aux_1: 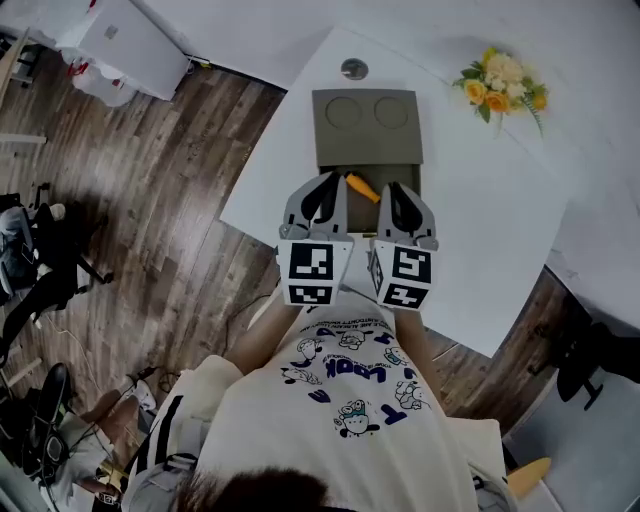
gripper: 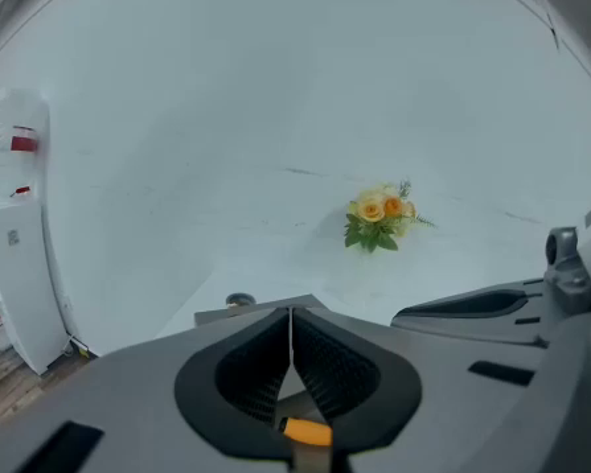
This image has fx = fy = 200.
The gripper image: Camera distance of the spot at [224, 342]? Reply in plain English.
74 mm, roughly.
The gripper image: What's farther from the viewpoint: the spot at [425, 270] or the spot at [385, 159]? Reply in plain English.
The farther one is the spot at [425, 270].
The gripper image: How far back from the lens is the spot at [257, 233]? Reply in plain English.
It's roughly 502 mm from the lens.
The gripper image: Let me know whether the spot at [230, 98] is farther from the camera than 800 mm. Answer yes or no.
No
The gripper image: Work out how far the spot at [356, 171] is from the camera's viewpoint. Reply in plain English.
It's 458 mm away.
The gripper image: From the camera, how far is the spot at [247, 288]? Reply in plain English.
That's 491 mm.
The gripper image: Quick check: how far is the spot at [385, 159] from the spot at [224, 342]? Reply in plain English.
About 507 mm apart.
